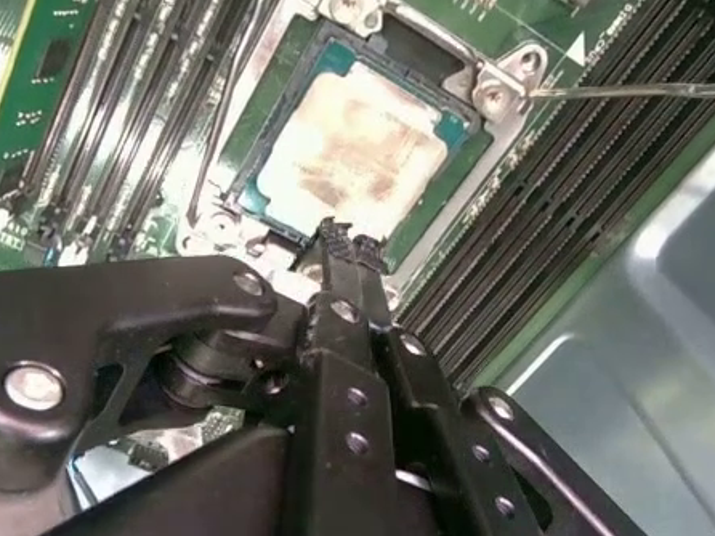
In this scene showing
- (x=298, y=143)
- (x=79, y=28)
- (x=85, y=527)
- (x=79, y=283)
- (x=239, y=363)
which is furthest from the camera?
(x=298, y=143)

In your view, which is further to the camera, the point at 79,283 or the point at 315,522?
the point at 79,283

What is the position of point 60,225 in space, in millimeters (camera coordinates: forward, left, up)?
(176, 86, 12)

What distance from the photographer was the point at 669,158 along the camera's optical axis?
194 millimetres

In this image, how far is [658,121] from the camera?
0.189m

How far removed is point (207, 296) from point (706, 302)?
0.141 m

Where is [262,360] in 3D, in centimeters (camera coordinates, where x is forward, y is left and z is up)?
(11.1, 1.7, -1.6)

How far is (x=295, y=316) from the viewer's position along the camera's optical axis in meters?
0.124

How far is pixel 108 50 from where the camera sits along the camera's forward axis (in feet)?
0.532

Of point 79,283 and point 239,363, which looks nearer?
point 79,283

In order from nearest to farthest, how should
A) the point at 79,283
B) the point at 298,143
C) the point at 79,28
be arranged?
the point at 79,283 < the point at 79,28 < the point at 298,143

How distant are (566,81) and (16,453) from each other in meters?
0.168

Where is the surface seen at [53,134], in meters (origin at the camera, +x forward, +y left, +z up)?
(0.169, 0.083, 0.037)

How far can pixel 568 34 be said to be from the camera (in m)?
0.177

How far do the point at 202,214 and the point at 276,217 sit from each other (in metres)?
0.022

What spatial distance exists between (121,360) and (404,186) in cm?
11.3

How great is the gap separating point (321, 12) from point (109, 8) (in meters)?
0.053

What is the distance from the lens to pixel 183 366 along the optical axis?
104mm

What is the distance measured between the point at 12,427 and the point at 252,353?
0.053 m

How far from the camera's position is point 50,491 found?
0.065 m

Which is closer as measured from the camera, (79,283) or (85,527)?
(85,527)

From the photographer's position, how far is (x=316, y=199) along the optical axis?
0.183 m

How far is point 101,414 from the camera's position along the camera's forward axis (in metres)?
0.090
